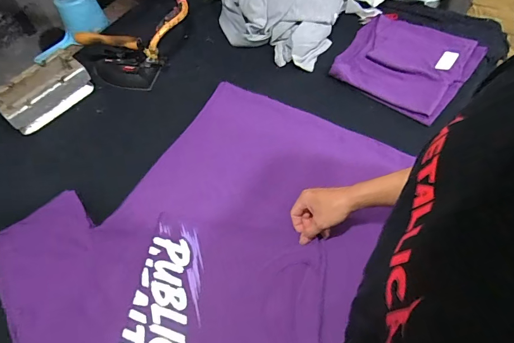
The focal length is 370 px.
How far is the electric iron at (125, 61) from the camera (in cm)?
99.4
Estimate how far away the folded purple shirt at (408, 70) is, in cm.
92.2
